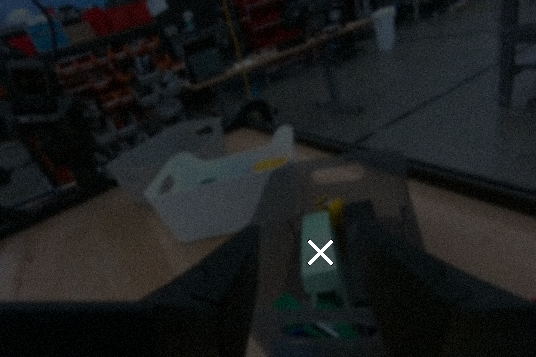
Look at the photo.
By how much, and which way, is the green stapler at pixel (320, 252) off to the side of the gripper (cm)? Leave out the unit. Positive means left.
-2.3
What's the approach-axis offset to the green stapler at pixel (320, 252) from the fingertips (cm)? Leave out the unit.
11.8
